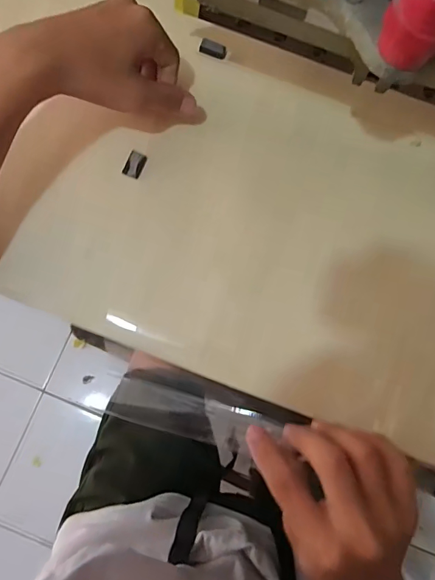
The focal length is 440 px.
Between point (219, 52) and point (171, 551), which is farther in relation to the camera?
point (171, 551)

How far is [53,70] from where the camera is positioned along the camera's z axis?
10.94 inches

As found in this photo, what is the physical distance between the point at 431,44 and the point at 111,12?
0.679 feet

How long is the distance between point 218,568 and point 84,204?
15.51 inches

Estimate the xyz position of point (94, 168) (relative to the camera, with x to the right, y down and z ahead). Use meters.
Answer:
(-0.104, -0.103, 0.357)

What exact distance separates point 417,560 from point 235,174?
128.7 centimetres

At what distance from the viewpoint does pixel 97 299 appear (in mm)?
346

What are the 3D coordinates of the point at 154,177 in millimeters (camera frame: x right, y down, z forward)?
(-54, -97, 365)

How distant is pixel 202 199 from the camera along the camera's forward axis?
1.203ft

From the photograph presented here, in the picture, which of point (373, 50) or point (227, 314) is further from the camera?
point (227, 314)

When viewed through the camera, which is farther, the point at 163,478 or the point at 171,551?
the point at 163,478

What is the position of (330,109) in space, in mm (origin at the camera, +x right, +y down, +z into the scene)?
(101, -165, 391)

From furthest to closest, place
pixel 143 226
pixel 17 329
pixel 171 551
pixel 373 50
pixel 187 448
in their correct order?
1. pixel 187 448
2. pixel 171 551
3. pixel 143 226
4. pixel 17 329
5. pixel 373 50

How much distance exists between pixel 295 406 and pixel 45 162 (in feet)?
0.919

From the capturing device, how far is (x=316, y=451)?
0.967 feet

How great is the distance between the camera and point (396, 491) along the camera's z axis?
29.5 centimetres

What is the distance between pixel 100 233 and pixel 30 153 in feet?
0.280

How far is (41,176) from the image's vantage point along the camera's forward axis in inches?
13.86

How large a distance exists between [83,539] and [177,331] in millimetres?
332

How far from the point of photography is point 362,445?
0.302 meters

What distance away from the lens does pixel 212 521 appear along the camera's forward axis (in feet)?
1.732

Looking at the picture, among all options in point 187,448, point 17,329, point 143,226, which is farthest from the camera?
point 187,448

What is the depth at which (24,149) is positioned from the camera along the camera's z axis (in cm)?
33.6
